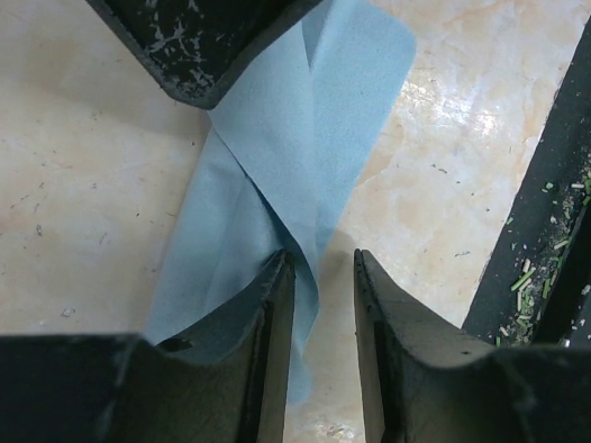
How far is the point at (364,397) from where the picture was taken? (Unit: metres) 0.110 metres
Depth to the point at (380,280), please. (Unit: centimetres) 11.4 centimetres
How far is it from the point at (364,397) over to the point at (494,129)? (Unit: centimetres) 10.6 centimetres
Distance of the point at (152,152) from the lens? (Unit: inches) 5.8 inches
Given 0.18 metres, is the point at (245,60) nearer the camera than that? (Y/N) Y
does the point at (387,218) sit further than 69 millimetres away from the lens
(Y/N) Y
